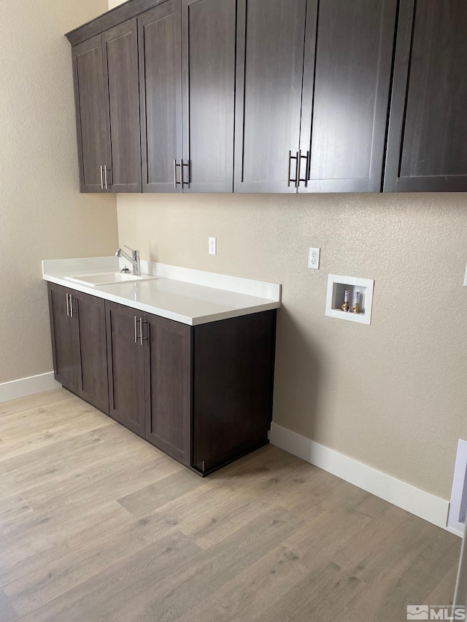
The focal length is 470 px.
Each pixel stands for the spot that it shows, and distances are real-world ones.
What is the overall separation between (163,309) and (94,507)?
0.99 metres

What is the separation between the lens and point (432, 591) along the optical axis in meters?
1.72

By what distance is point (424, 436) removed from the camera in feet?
6.84

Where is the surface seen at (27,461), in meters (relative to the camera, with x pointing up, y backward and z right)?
(-0.82, -2.54, -1.13)

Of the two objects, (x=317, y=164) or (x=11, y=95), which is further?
(x=11, y=95)

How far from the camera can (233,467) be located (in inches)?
98.9

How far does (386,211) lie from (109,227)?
2338 mm

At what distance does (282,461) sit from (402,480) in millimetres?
656

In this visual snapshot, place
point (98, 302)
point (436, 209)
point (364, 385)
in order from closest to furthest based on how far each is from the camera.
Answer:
point (436, 209)
point (364, 385)
point (98, 302)

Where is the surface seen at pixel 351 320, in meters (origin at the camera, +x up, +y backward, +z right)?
(-0.05, -2.27, 0.58)

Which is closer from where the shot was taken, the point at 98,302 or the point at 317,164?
the point at 317,164

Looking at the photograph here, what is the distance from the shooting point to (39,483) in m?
2.35

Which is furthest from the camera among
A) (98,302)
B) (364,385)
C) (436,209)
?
(98,302)

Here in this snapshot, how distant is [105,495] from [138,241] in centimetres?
192

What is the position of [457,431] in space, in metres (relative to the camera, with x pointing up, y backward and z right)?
(-0.51, -1.97, 0.95)

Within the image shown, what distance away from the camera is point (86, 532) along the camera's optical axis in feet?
6.58

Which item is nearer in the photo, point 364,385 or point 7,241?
point 364,385

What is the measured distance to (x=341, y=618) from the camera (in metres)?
1.60

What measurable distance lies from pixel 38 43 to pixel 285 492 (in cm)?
322

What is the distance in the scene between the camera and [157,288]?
9.66 feet

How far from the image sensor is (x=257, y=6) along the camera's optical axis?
2.07 meters

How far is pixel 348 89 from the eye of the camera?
1.83m

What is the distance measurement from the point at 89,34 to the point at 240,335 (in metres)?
2.27
